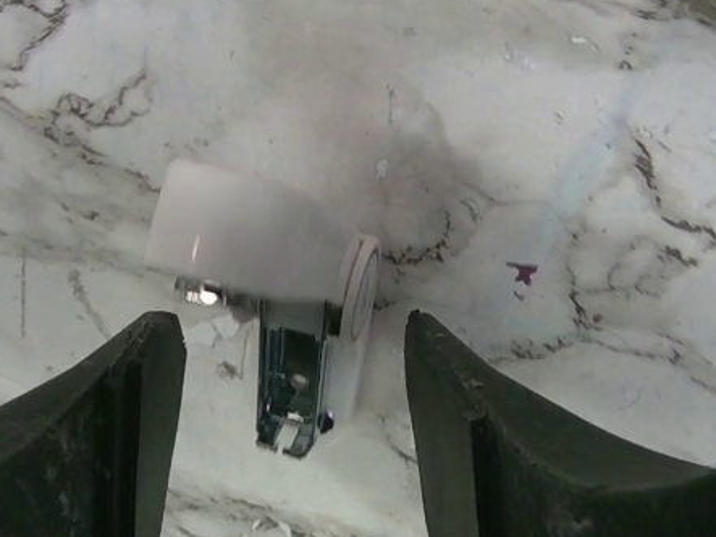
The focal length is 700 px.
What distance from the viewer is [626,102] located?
0.136m

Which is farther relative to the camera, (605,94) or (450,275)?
(450,275)

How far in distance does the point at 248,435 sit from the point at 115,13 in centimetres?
11.8

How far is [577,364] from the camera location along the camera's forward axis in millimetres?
164

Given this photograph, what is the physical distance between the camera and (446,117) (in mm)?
145

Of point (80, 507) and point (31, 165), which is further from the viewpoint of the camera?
point (31, 165)

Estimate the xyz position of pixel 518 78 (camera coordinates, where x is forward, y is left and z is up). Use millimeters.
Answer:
(138, -31, 37)

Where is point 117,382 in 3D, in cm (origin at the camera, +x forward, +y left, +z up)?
(10.2, 3.5, -1.7)

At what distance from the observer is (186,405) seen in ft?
0.662

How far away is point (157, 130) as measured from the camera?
164mm

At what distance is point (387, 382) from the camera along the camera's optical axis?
180mm

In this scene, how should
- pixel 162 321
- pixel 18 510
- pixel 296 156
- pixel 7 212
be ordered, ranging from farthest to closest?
pixel 7 212 > pixel 296 156 > pixel 162 321 > pixel 18 510

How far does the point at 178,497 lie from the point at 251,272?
15.3cm

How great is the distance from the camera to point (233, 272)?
0.092 metres

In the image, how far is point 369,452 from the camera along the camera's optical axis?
19.2 centimetres

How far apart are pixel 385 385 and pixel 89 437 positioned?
0.101 meters

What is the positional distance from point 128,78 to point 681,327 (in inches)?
5.31

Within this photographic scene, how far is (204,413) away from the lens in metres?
0.202

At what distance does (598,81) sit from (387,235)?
0.055 m

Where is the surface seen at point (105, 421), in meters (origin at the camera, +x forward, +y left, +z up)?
(0.095, 0.035, -0.021)

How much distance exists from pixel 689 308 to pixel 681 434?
0.033 m

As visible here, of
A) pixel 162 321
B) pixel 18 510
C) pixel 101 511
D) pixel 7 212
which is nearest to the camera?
pixel 18 510

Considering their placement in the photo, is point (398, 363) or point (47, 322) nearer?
point (398, 363)
